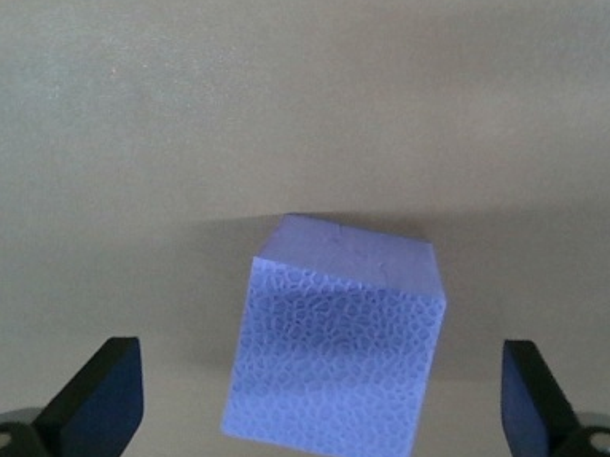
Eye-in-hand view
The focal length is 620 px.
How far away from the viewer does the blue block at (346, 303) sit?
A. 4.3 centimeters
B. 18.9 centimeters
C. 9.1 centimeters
B.

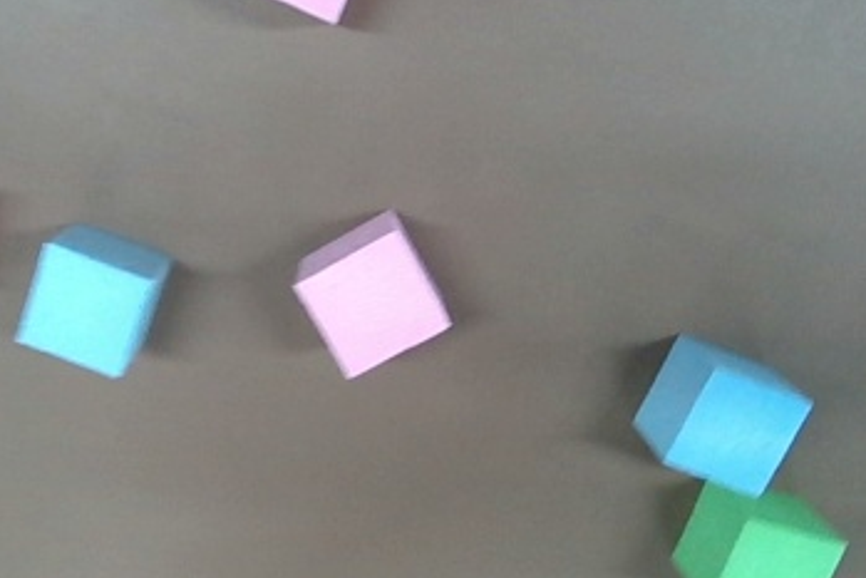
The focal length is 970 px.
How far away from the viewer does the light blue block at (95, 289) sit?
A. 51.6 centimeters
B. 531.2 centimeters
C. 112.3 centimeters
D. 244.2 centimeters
A.

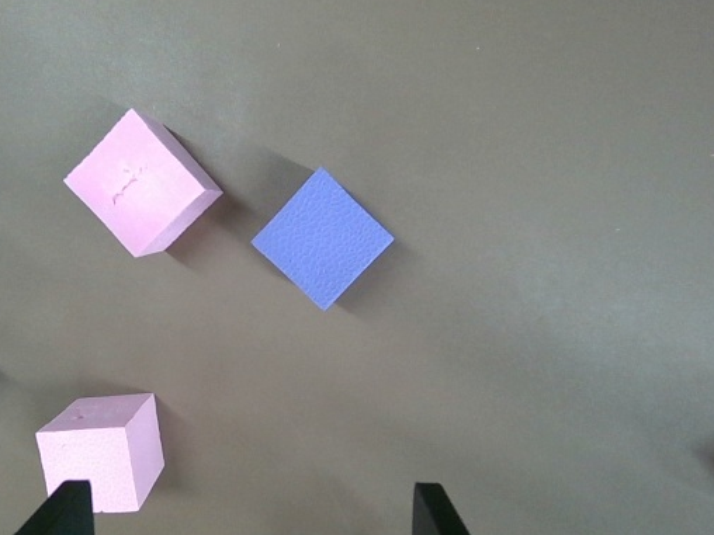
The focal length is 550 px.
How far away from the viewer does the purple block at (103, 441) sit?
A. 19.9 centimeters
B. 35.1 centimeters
B.

